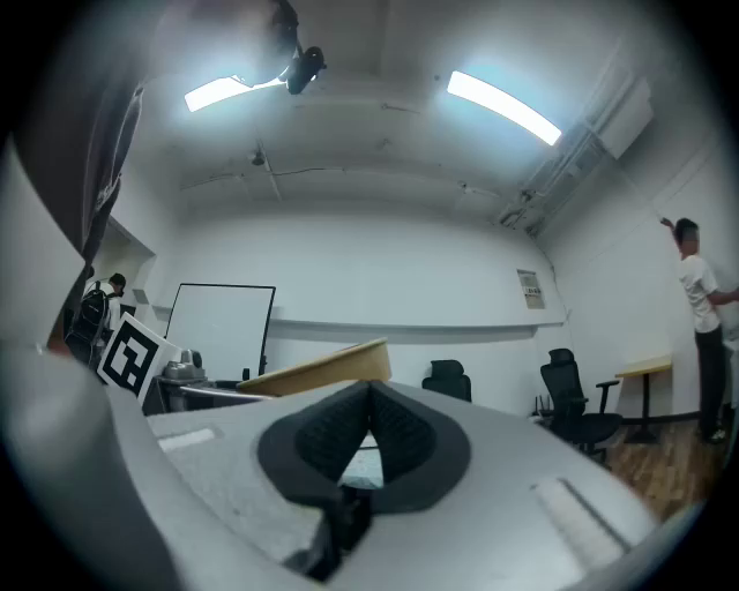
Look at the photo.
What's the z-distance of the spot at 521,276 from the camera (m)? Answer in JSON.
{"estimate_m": 1.93}
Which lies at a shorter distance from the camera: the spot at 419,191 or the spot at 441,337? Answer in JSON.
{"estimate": "spot at 441,337"}
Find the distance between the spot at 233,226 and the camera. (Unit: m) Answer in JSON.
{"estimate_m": 1.80}
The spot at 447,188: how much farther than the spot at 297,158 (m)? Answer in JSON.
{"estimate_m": 0.25}
